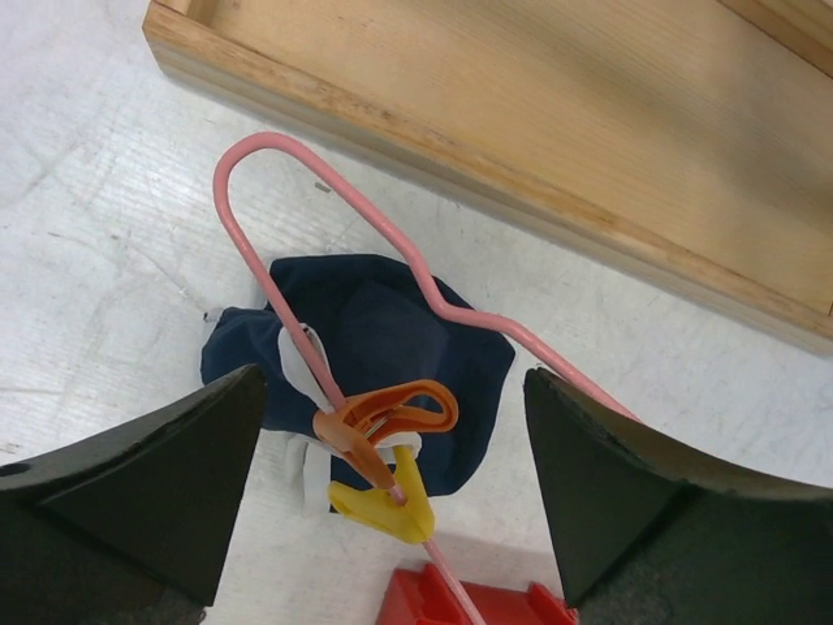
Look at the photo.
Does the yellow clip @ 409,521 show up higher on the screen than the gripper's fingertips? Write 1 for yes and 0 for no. 0
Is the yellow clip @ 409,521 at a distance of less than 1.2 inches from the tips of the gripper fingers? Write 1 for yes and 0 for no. 0
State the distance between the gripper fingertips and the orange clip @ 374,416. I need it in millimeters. Approx. 25 millimeters
